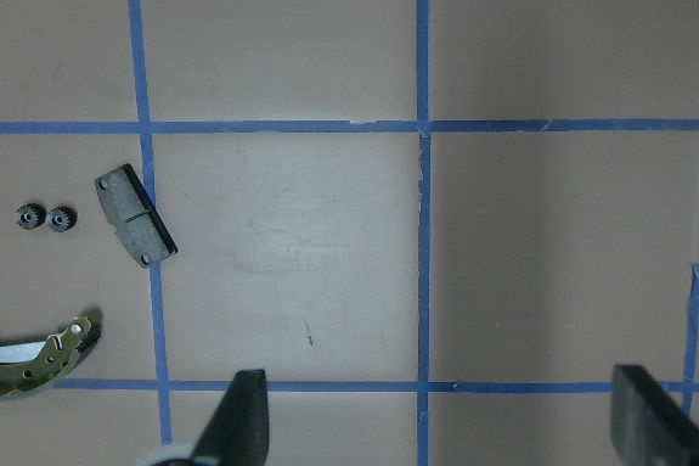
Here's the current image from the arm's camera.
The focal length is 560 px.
Now find how far the gears @ (43, 217) is from the block @ (134, 230). Use millimeters. Leave out the unit.
86
How wide does the block measure? Use millimeters. Leave out the unit.
41
How long is the block? Use millimeters. Leave out the unit.
89
Depth reading at the block? Use millimeters. Leave out the unit.
491
